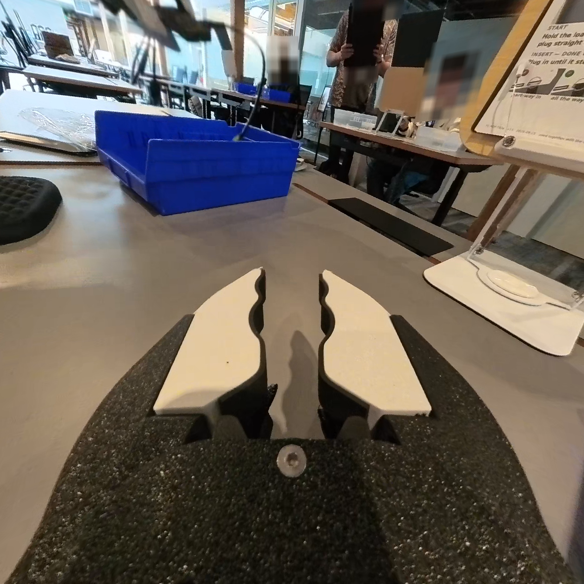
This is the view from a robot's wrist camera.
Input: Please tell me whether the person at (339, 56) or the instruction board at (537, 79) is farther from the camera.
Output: the person
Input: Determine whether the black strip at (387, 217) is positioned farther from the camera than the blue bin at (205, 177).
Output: yes
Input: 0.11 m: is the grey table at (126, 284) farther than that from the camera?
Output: yes
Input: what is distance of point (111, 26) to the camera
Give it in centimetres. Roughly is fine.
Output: 431 cm
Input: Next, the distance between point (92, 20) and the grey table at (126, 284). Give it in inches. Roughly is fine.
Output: 271 in
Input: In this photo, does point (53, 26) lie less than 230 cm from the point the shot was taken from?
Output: no
